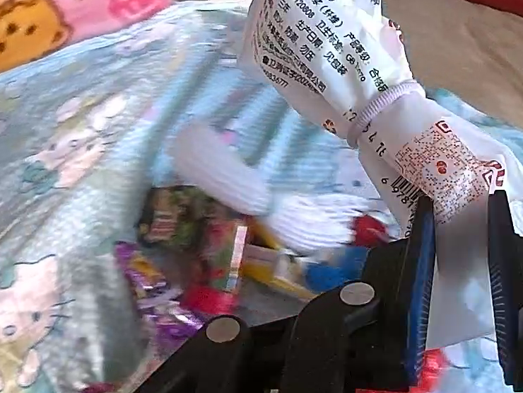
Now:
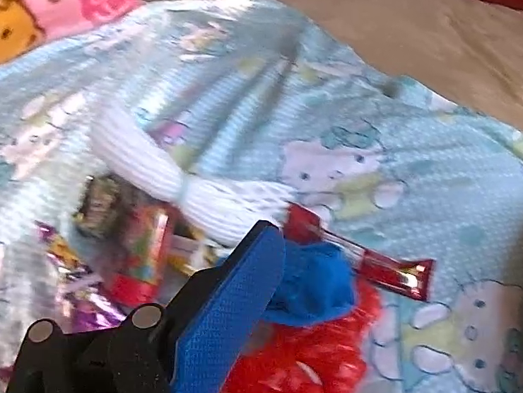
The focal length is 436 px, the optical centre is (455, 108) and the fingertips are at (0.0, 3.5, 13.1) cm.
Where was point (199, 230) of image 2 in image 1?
[280, 241]
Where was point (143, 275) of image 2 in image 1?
[227, 285]
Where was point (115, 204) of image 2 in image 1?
[186, 216]
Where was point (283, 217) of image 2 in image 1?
[351, 225]
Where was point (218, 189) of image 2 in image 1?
[301, 202]
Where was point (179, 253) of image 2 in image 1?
[262, 264]
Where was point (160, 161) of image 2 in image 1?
[243, 173]
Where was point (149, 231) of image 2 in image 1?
[230, 242]
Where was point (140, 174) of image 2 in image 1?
[221, 186]
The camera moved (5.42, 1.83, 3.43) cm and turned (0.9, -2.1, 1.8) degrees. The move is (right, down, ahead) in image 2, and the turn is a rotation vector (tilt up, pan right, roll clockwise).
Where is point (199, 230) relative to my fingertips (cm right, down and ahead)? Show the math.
Match in image 1: (280, 241)
Lens distortion: too large to triangulate
Estimated depth ~ 23.0 cm
Right of the camera ~ -16.0 cm
Down from the camera ~ 7.6 cm
From the fingertips = (right, down, depth) - fingertips = (-16.0, 7.6, 23.0) - (0.0, 3.5, 13.1) = (-16.0, 4.1, 9.9) cm
Between the fingers? no
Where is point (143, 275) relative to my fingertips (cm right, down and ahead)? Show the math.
Match in image 1: (227, 285)
Lens distortion: too large to triangulate
Estimated depth ~ 19.3 cm
Right of the camera ~ -18.3 cm
Down from the camera ~ 9.8 cm
From the fingertips = (right, down, depth) - fingertips = (-18.3, 9.8, 19.3) - (0.0, 3.5, 13.1) = (-18.3, 6.3, 6.2) cm
Between the fingers? no
